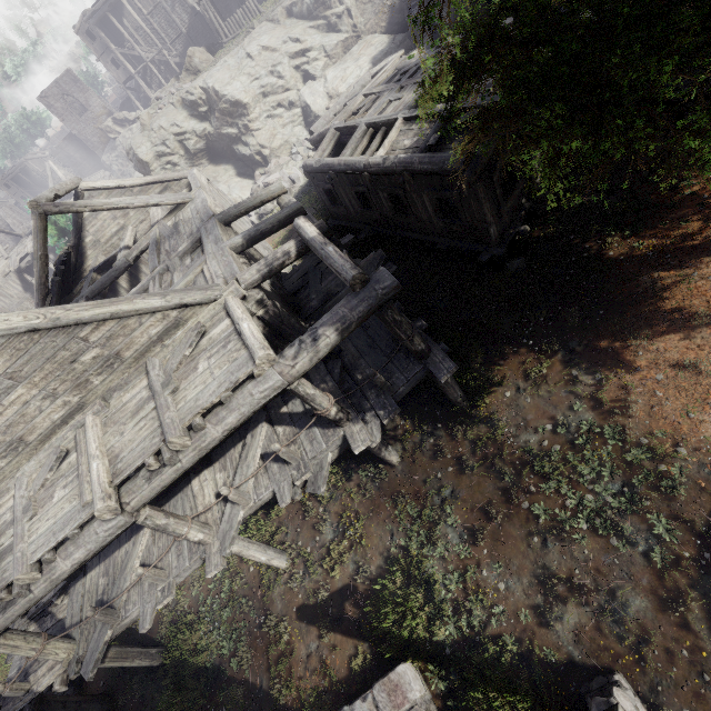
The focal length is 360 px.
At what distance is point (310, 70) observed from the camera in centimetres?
2328

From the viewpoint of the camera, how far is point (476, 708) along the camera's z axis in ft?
21.2

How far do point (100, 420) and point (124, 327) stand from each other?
7.43 ft

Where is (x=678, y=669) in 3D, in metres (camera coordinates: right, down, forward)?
(5.16, 5.02, 5.68)

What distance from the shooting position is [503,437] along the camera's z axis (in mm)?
8805

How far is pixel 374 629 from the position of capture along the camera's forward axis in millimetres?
7812

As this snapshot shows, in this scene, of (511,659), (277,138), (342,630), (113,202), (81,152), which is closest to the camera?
(511,659)

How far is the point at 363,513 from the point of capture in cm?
969

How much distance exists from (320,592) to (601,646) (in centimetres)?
611

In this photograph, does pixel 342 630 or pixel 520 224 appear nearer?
pixel 342 630

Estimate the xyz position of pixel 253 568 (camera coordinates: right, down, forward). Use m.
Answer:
(-3.06, 6.40, 10.70)

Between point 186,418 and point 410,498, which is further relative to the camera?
point 410,498

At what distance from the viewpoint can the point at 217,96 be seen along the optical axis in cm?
2272

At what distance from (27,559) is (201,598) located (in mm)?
5530

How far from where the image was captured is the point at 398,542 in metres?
8.88

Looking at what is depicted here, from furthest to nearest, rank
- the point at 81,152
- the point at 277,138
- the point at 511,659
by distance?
the point at 81,152 > the point at 277,138 > the point at 511,659

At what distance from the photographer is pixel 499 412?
9156 millimetres

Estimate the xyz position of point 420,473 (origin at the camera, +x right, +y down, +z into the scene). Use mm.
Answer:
(1731, 3151, 9469)

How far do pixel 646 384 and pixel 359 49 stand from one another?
27.5 m

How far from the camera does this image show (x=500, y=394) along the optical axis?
369 inches

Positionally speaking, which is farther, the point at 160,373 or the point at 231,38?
the point at 231,38

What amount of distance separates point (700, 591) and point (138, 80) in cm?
6022

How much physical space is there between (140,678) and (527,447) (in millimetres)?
12996
